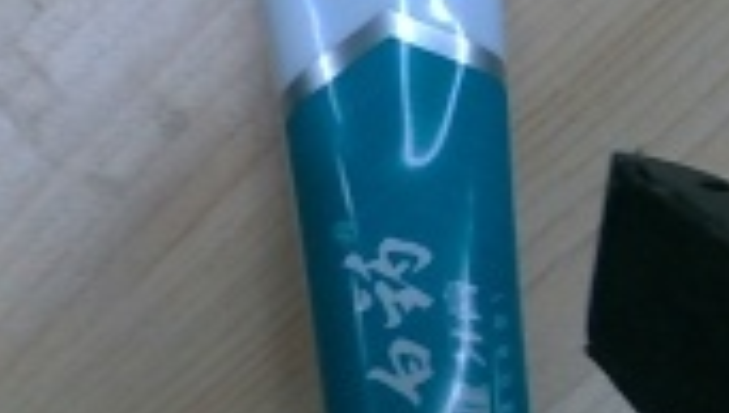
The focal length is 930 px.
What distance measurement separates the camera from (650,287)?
0.098 m

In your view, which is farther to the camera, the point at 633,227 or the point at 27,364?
the point at 27,364

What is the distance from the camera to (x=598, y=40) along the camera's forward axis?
16.3cm

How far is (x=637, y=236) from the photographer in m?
0.099

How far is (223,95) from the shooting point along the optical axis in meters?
0.158

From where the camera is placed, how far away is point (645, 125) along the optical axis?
165mm

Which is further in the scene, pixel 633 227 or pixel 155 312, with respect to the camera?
pixel 155 312

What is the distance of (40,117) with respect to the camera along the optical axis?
0.155 metres

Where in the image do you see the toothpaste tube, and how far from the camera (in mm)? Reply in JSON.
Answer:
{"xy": [390, 180], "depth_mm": 140}

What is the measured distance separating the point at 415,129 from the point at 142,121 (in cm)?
4.9

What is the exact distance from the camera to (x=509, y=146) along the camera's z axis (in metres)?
0.149

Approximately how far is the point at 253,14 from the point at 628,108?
0.212ft

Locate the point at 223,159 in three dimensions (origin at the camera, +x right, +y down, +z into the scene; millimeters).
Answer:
(-25, -8, 160)

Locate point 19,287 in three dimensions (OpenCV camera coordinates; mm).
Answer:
(-62, 15, 160)

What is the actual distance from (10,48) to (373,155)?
6.7 centimetres

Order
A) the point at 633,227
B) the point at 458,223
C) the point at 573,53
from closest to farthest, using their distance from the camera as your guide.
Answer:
1. the point at 633,227
2. the point at 458,223
3. the point at 573,53

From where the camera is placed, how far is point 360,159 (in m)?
0.140
